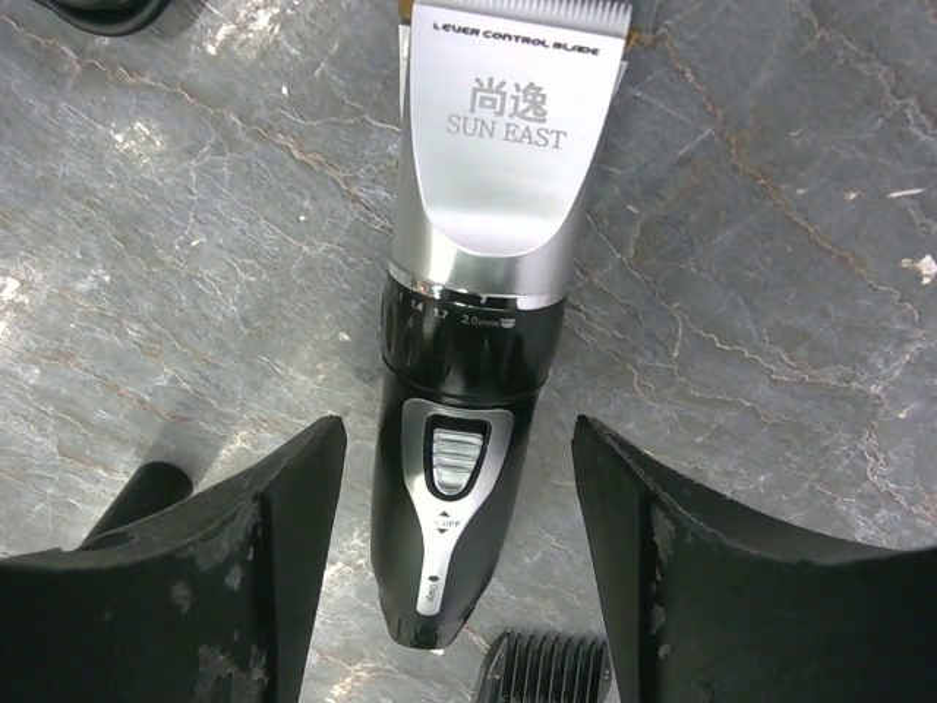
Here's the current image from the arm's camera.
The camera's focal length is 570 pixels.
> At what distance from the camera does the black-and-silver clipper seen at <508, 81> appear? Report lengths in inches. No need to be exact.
4
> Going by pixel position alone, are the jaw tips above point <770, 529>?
yes
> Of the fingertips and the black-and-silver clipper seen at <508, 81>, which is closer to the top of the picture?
the black-and-silver clipper seen at <508, 81>
